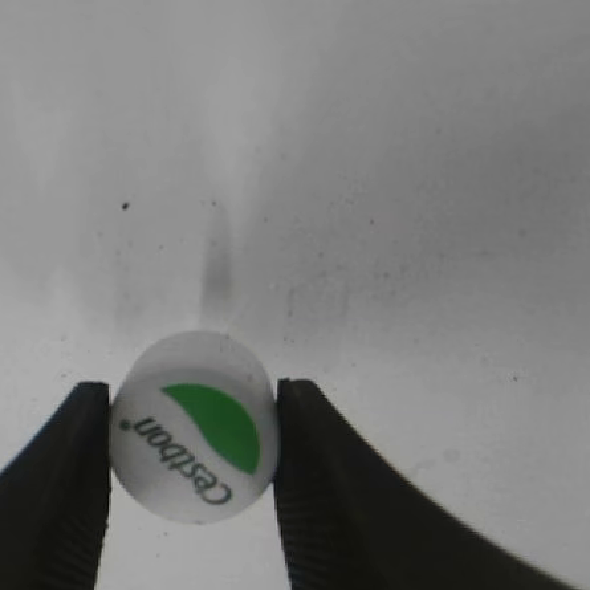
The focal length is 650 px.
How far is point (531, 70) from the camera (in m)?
0.127
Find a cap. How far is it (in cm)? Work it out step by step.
Pixel: (196, 444)
Opposite edges: (190, 522), (199, 331)
Size in pixels = sqrt((199 - 190)^2 + (522 - 331)^2) = 191 px
Physical size: about 3.4 cm
Depth = focal length * physical size / size in pixels = 650 * 3.4 / 191 = 11.6 cm
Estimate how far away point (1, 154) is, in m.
0.140
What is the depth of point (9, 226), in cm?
14.5
